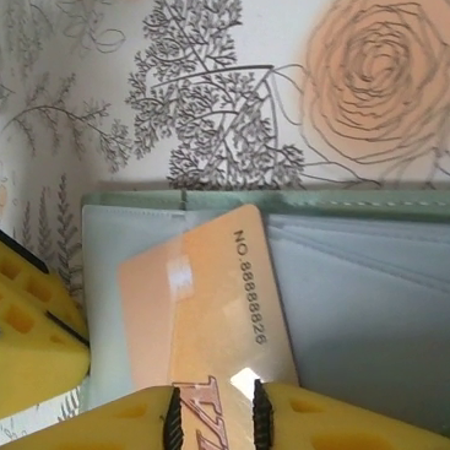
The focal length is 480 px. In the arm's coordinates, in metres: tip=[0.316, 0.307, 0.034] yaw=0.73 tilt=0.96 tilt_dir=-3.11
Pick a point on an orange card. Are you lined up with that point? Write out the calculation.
Orange card: pixel (185, 298)
Going straight down, the gripper lands at: (279, 390)
Gap right in the image: about -0.031 m
Gap up in the image: about 0.020 m
Image right, in the arm's axes = (cos(yaw), sin(yaw)) = (cos(0.73), sin(0.73)) = (0.745, 0.667)
Image up, in the arm's axes = (-sin(yaw), cos(yaw)) = (-0.667, 0.745)
Move = gap right * image right + gap up * image up = -0.031 * (0.745, 0.667) + 0.020 * (-0.667, 0.745) = (-0.036, -0.006) m
New position = tip + move = (0.316, 0.307) + (-0.036, -0.006) = (0.280, 0.301) m
Distance to move = sqrt((-0.036)^2 + (-0.006)^2) = 0.036 m
Lined up (within 0.02 m)? 0.036 >= 0.02, so no
